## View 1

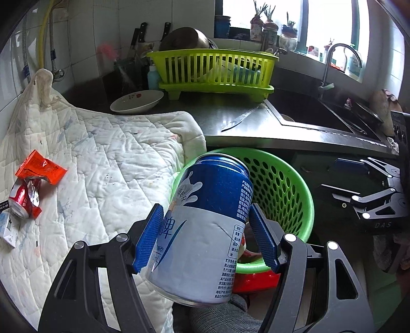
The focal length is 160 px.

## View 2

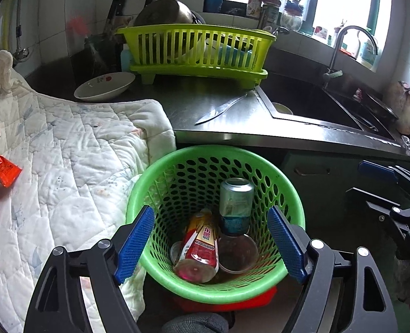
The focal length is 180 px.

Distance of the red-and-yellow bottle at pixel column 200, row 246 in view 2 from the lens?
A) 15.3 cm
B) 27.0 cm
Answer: B) 27.0 cm
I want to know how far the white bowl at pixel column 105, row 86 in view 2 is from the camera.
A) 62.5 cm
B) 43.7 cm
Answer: B) 43.7 cm
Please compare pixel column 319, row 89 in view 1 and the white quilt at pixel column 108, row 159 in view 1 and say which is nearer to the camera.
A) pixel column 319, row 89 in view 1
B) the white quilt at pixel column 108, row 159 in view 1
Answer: B) the white quilt at pixel column 108, row 159 in view 1
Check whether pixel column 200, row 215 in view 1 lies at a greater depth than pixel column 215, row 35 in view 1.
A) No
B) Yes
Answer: A) No
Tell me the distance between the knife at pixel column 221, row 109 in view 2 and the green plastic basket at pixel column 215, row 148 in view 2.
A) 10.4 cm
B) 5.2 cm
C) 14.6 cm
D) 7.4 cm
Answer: A) 10.4 cm
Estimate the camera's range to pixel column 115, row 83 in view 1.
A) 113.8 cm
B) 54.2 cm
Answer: B) 54.2 cm
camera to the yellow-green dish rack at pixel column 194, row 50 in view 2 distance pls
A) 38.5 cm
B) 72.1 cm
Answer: A) 38.5 cm
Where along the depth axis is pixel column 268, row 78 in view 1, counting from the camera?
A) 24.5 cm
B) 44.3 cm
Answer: B) 44.3 cm
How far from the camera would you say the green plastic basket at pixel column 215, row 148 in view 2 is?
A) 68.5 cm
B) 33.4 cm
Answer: B) 33.4 cm
